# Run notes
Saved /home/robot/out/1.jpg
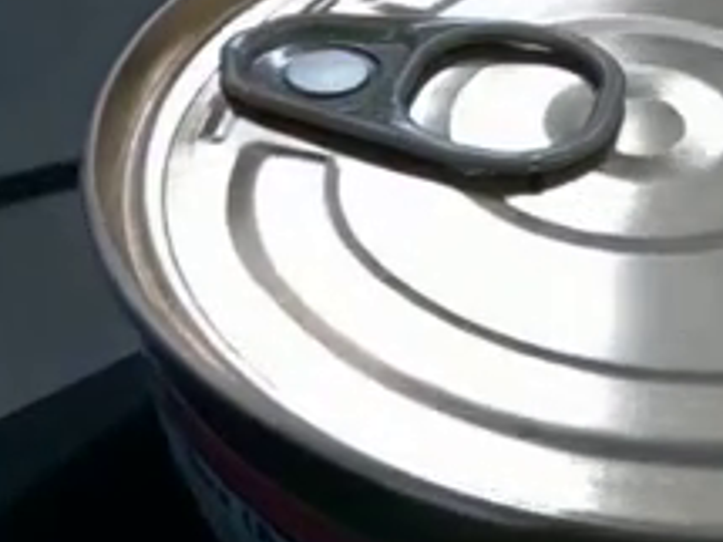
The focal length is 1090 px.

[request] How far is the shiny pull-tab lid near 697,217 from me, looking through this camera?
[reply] 0.081 m
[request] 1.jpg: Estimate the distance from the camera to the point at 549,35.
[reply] 0.094 m
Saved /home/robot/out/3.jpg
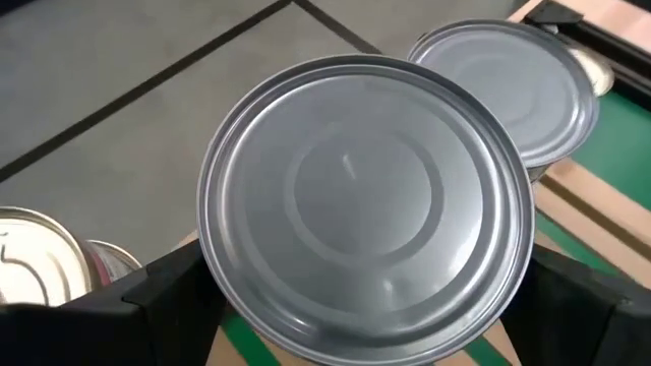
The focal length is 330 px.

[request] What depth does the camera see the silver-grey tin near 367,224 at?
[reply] 0.082 m
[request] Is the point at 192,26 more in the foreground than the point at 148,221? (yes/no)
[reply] no
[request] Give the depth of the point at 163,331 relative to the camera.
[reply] 0.068 m
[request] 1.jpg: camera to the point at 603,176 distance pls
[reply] 0.084 m
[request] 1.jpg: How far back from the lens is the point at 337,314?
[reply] 0.077 m
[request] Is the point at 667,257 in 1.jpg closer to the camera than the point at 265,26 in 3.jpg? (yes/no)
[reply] yes
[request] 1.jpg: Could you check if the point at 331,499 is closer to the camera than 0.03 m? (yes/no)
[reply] no
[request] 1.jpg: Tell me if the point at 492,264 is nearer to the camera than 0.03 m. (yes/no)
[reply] no
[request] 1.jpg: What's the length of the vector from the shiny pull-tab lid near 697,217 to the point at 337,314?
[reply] 0.028 m
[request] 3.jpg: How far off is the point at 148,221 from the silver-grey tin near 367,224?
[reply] 1.435 m
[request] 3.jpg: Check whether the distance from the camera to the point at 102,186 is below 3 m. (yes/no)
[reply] yes
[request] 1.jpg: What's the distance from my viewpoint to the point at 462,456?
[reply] 0.068 m
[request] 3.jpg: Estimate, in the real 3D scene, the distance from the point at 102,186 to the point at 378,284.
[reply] 1.626 m
